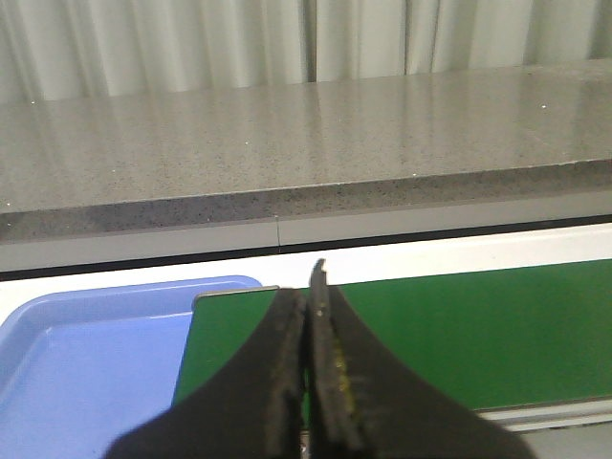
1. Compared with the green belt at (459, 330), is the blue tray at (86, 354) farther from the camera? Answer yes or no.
yes
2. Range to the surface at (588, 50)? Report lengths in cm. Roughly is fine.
114 cm or so.
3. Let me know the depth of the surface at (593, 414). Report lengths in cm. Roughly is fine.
It's about 31 cm away.
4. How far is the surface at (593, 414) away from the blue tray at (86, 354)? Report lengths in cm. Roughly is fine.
It's about 44 cm.
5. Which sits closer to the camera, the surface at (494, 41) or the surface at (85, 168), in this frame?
The surface at (85, 168) is closer to the camera.
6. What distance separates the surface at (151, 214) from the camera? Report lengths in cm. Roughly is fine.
I'd estimate 57 cm.
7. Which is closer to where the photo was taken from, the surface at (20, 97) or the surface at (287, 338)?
The nearer one is the surface at (287, 338).
